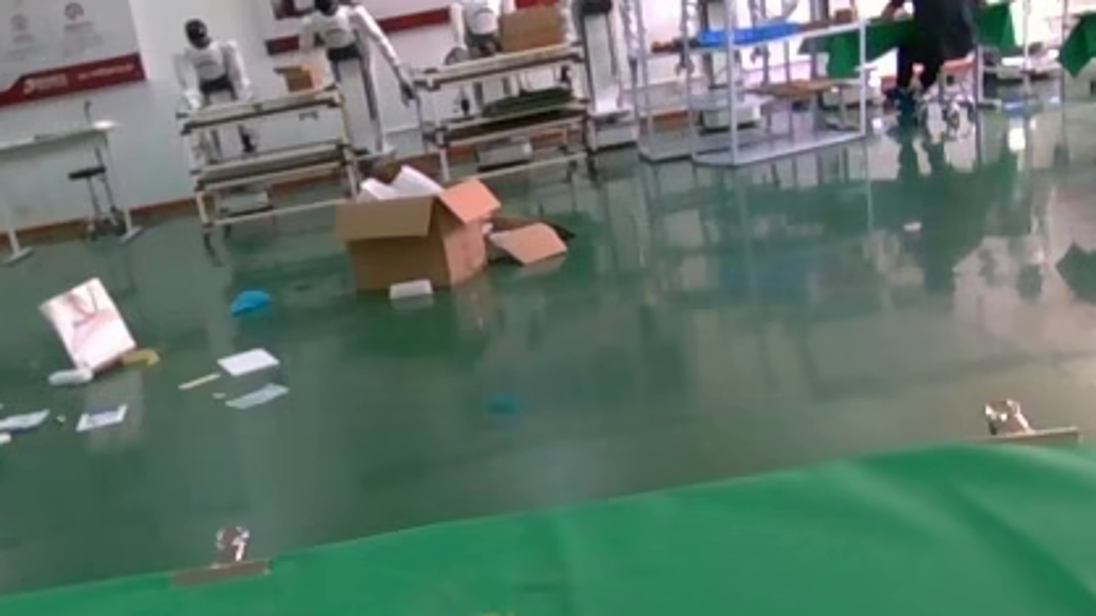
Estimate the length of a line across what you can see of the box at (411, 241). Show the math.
Real size ≈ 59.0 cm
Endpoints: (348, 254), (482, 228)
Size in pixels = √((482 - 348)² + (254 - 228)²) = 136 px
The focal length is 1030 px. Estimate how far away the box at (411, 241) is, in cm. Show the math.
Depth = focal length × real size / size in pixels = 1030 × 59.0 / 136 = 446.8 cm
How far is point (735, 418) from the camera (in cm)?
295.3
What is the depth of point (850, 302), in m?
3.741
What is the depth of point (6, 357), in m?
4.641
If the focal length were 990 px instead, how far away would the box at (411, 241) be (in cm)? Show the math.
Depth = focal length × real size / size in pixels = 990 × 59.0 / 136 = 429.5 cm
